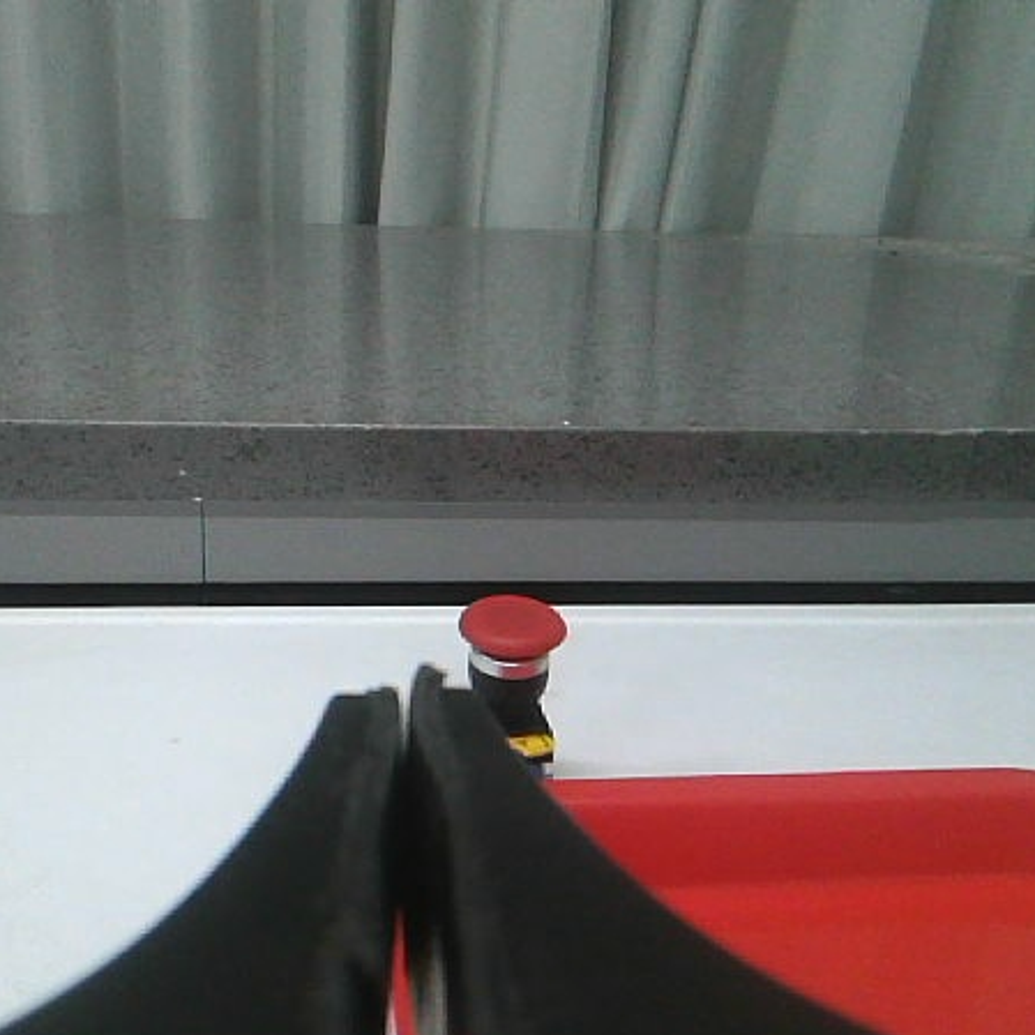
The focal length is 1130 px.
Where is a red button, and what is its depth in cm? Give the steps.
Location: (515, 628)
Opposite edges: (459, 628), (565, 628)
Span in pixels = 565 − 459 = 106 px
Real span ≈ 3.8 cm
Distance from the camera = focal length × real span ÷ span in pixels = 1130 × 3.8 ÷ 106 = 40.5 cm
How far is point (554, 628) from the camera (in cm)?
40.3
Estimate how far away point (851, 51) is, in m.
1.005
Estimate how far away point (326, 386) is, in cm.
59.4
